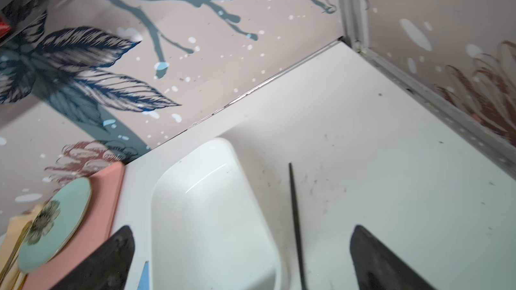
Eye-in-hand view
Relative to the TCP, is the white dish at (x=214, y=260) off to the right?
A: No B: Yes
A: No
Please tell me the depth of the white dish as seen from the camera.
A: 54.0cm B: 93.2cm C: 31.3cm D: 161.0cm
C: 31.3cm
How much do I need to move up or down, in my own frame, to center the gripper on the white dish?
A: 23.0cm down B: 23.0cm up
A: 23.0cm down
